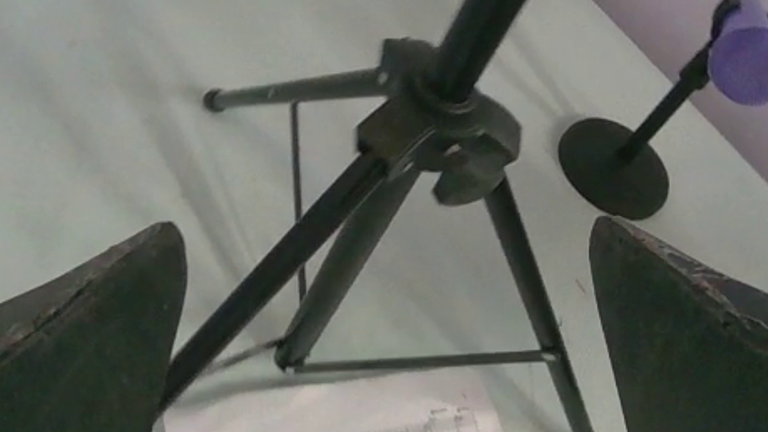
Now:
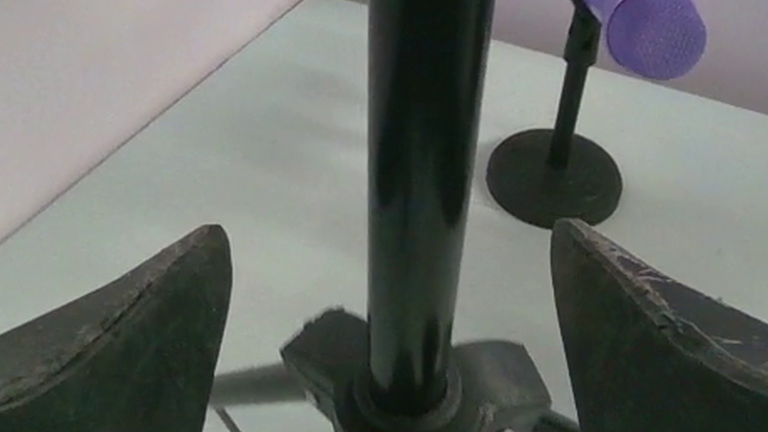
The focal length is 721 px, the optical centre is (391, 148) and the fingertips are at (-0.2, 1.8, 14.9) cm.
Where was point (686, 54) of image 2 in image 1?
[766, 87]
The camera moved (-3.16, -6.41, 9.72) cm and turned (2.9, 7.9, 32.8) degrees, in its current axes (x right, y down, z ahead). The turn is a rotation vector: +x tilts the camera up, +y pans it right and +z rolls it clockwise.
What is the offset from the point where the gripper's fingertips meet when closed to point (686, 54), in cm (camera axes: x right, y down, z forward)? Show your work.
Match in image 1: (766, 87)
Lens distortion: small
Corrected for the turn = (766, 87) rotated by (-2.9, -7.9, -32.8) degrees = (574, -31)
Disparity in x = 574 - 686 = -112 px
Pixels from centre = 574 - 391 = 183 px
Depth = (focal length * move right - pixels from centre * move ahead) / disparity = (721 * (-3.16) - 183 * 9.72) / (-112) = (-2278.36 - 1778.76) / (-112) = -4057.12 / (-112) = 36.2 cm
Right of the camera = (x - centre x) * depth / focal length = (686 - 391) * 36.2 / 721 = 14.8 cm
Down from the camera = (y - centre y) * depth / focal length = (54 - 148) * 36.2 / 721 = -4.7 cm
Offset = (right, down, depth) - fingertips = (14.8, -4.7, 36.2) - (-0.2, 1.8, 14.9) = (15.0, -6.5, 21.3) cm
If I closed now, would that point be between the fingertips? no
